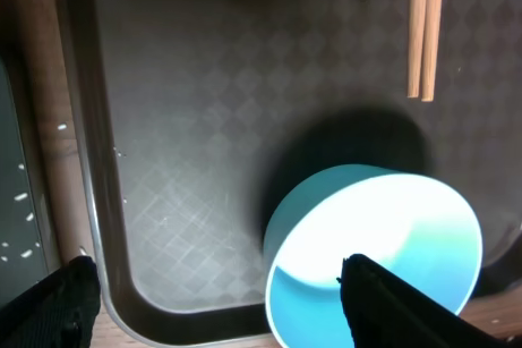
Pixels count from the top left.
To reach the light-blue cup at (384, 213), the hand has to go right.
In its own frame, the gripper should go toward the brown serving tray at (234, 37) by 1.0 cm to the right and 3.8 cm up.
For the fingertips to be even with the light-blue cup at (384, 213), the arm must advance 12.1 cm.
The gripper's remaining advance to be level with the brown serving tray at (234, 37) is 12.3 cm.
